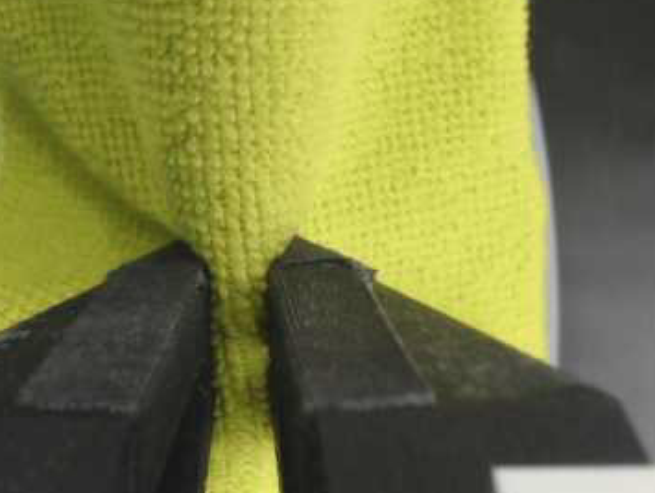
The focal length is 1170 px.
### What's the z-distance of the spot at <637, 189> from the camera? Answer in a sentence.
The camera sees the spot at <637, 189> at a depth of 0.373 metres.

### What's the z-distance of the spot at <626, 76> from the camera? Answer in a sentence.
The camera sees the spot at <626, 76> at a depth of 0.370 metres.

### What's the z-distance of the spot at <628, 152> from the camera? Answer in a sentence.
The camera sees the spot at <628, 152> at a depth of 0.372 metres.

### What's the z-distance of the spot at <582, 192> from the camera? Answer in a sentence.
The camera sees the spot at <582, 192> at a depth of 0.374 metres.

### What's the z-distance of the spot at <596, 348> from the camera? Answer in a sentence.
The camera sees the spot at <596, 348> at a depth of 0.383 metres.

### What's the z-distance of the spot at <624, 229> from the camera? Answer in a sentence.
The camera sees the spot at <624, 229> at a depth of 0.375 metres.

